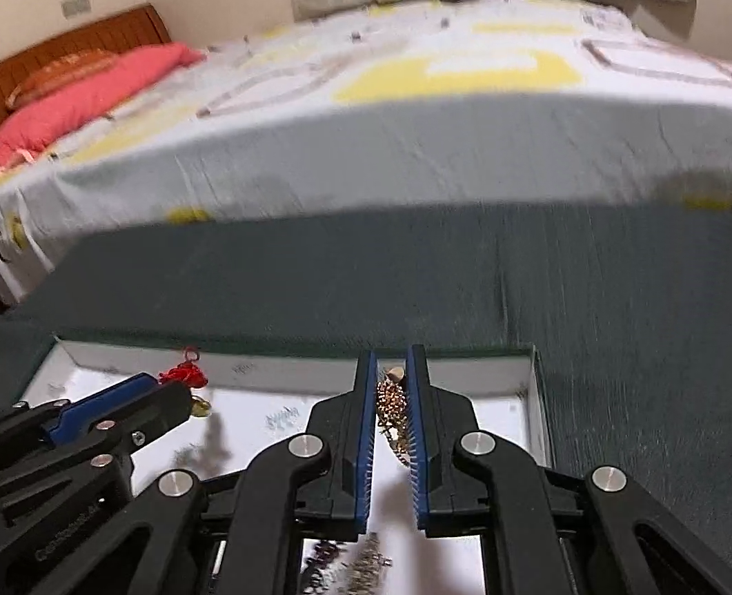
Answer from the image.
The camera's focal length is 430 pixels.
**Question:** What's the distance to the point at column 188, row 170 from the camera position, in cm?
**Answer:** about 46.5 cm

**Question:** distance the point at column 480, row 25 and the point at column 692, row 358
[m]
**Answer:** about 0.800 m

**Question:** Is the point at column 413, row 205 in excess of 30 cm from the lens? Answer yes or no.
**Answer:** yes

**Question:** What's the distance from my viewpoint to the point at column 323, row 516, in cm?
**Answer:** about 6.7 cm

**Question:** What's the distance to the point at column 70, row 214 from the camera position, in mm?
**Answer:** about 577 mm

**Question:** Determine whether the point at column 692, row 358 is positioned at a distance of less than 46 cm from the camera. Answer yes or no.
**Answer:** yes

